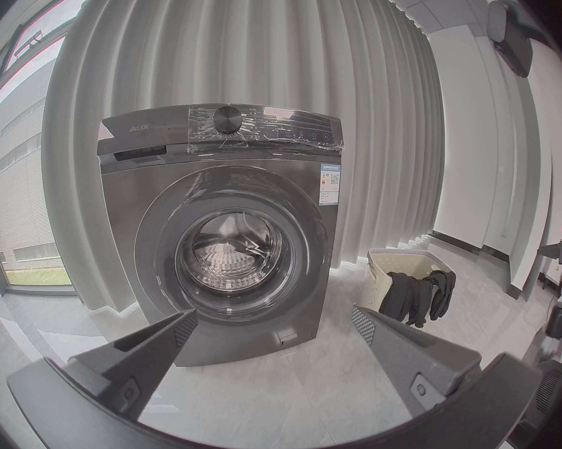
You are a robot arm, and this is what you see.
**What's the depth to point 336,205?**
About 18in

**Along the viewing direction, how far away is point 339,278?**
About 43in

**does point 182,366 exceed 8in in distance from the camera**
Yes

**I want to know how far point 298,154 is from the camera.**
About 15in

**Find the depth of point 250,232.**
About 17in

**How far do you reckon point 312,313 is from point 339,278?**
About 24in

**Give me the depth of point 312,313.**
About 22in

